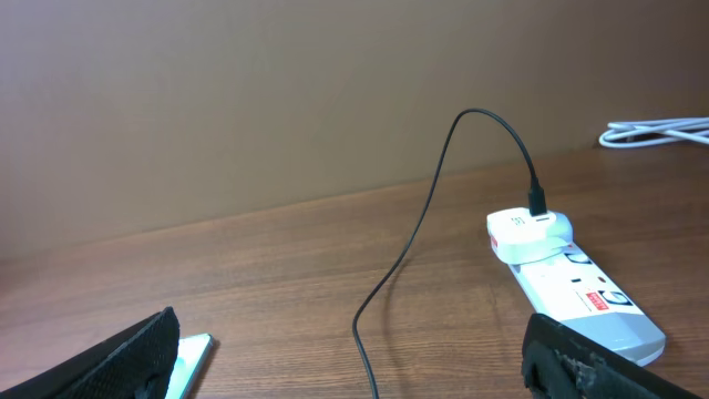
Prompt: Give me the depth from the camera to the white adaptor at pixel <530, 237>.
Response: ~32.0cm

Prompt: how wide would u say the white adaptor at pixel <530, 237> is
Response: ~5.0cm

